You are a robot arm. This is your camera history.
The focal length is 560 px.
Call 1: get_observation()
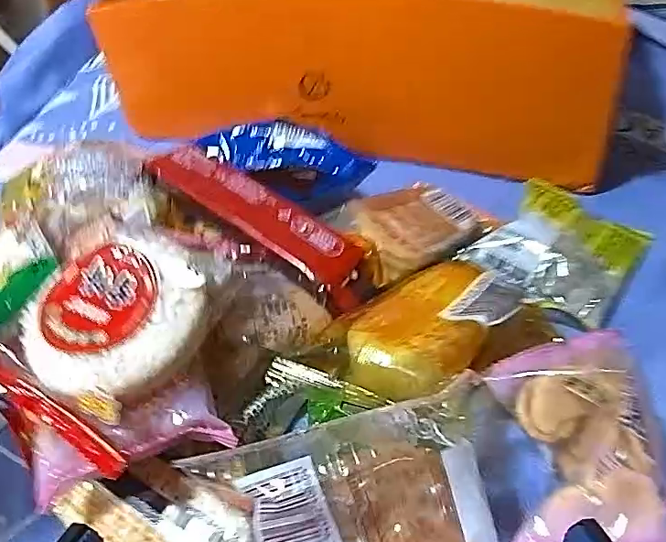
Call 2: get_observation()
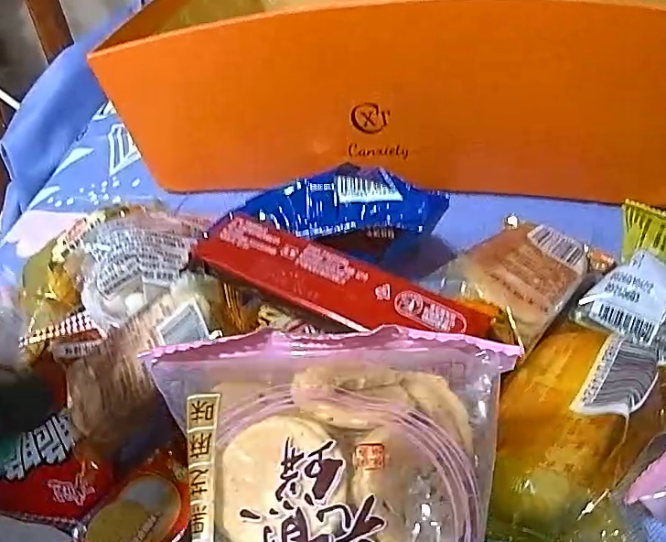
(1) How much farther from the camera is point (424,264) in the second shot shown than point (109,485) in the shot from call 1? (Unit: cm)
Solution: 8 centimetres
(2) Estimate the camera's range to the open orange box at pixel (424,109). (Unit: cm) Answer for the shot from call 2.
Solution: 27 centimetres
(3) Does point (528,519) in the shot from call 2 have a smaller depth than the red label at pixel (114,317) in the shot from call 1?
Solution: yes
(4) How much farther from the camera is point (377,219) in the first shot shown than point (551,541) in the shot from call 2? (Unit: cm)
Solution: 11 centimetres
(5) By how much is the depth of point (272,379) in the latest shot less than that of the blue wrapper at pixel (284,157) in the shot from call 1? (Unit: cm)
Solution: 18 centimetres
